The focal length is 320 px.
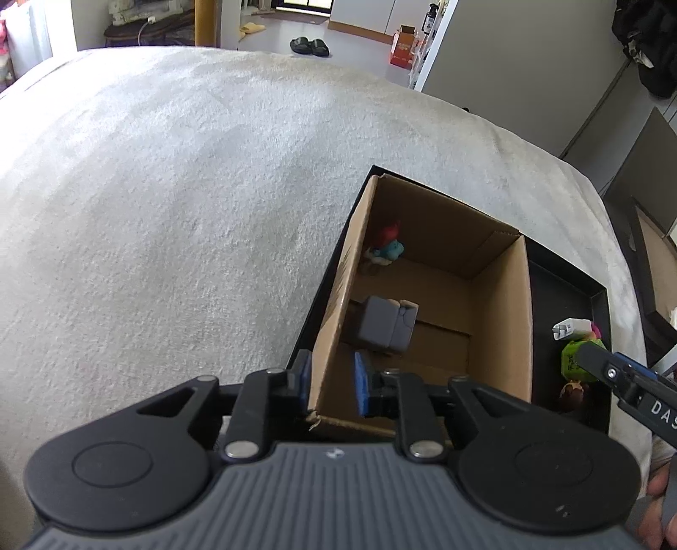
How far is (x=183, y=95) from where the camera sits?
1.432 ft

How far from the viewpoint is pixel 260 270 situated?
0.292 metres

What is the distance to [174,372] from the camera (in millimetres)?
234

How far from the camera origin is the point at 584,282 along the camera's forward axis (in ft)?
1.171

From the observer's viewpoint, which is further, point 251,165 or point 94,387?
point 251,165

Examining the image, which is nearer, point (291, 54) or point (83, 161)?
point (83, 161)

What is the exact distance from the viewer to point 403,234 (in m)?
0.288

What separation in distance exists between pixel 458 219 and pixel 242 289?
0.666ft

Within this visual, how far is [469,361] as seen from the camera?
27.6cm

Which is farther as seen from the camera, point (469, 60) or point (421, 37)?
point (421, 37)

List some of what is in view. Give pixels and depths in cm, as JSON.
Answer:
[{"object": "red-and-blue figurine", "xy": [387, 248], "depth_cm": 27.1}, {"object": "white fuzzy blanket", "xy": [169, 211], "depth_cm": 30.7}, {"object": "grey block", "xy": [387, 323], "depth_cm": 23.8}, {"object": "cardboard box", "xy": [503, 305], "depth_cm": 24.8}]

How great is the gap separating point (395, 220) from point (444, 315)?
0.344 feet

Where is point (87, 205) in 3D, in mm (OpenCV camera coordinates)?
(-303, -94, 291)

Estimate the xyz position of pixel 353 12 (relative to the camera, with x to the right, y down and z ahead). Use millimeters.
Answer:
(161, -2145, 1816)

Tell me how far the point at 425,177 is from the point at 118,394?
456 mm

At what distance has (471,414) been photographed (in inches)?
2.82

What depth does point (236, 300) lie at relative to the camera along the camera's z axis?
27.4cm

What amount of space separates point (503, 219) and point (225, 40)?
1.694 m
